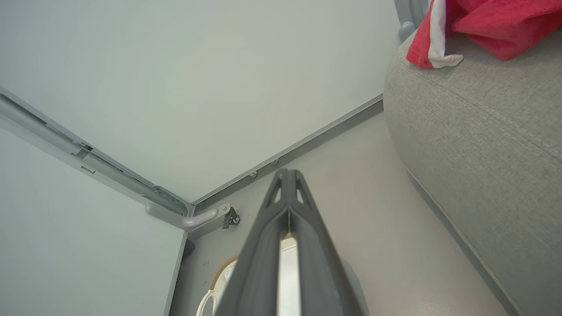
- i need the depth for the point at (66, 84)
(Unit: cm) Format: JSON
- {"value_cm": 54}
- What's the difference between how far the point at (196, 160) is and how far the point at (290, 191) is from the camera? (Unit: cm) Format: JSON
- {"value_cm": 67}
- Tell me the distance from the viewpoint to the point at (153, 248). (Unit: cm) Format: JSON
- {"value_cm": 66}
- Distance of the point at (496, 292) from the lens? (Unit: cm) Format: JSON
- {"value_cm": 32}
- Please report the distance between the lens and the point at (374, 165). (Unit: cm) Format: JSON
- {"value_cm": 60}
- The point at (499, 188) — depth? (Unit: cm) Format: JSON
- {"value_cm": 18}
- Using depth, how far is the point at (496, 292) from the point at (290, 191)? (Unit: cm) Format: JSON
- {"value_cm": 46}
